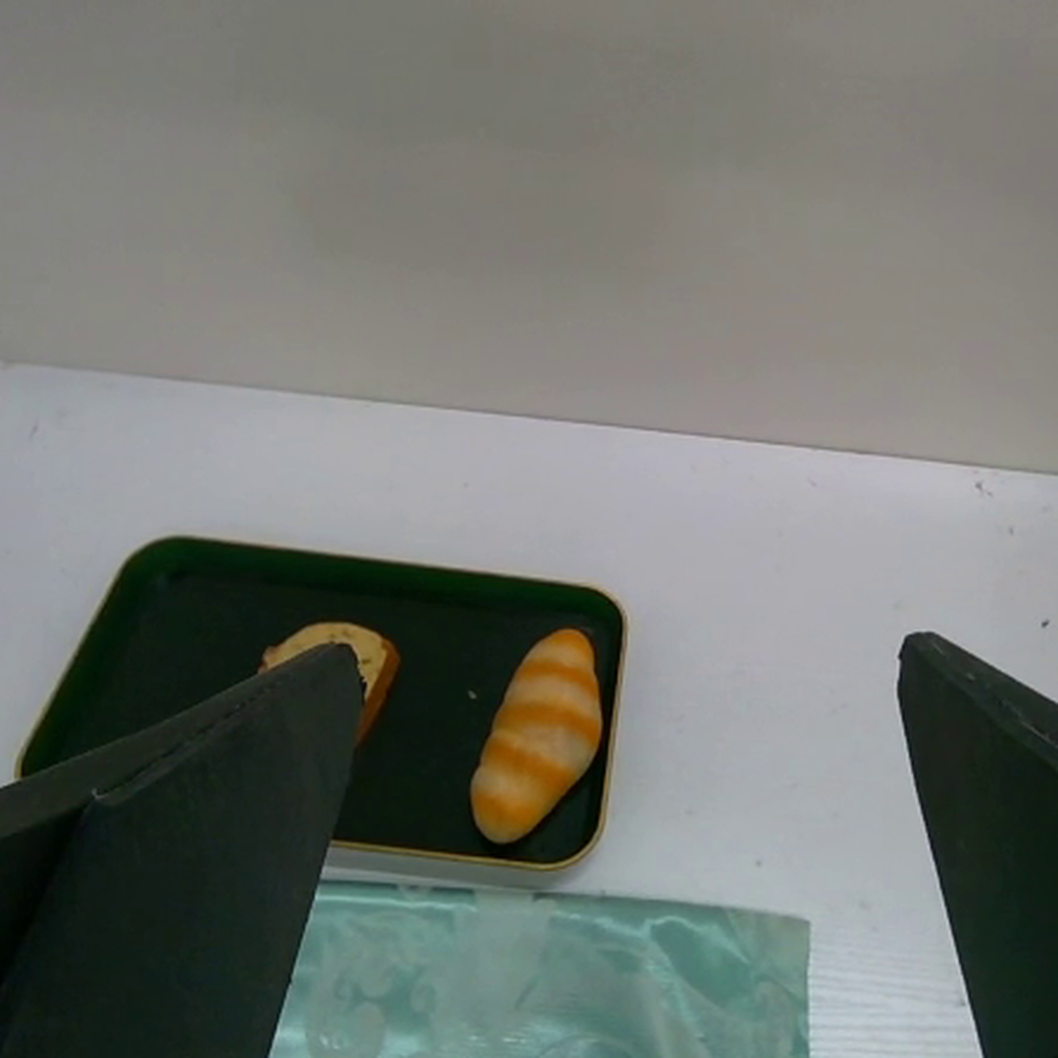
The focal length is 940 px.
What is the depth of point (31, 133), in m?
0.538
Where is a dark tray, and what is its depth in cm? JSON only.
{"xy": [185, 626], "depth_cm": 57.1}
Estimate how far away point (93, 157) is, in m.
0.548
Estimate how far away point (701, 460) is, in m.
0.693
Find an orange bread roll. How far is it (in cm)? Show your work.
Position in the image: (547, 725)
Opposite edges: (499, 841), (586, 639)
Span in the image = √((586 − 499)² + (841 − 639)²) = 220 px
True span ≈ 12.5 cm
Distance = focal length × true span ÷ span in the image = 940 × 12.5 ÷ 220 = 53.4 cm
